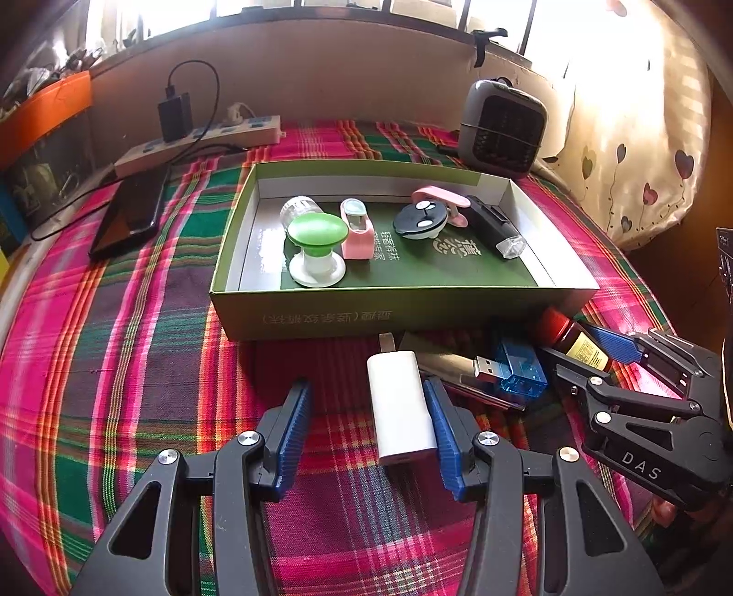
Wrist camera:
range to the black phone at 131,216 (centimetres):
18
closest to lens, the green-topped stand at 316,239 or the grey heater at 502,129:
green-topped stand
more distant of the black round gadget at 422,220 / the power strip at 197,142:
power strip
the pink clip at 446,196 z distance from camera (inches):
8
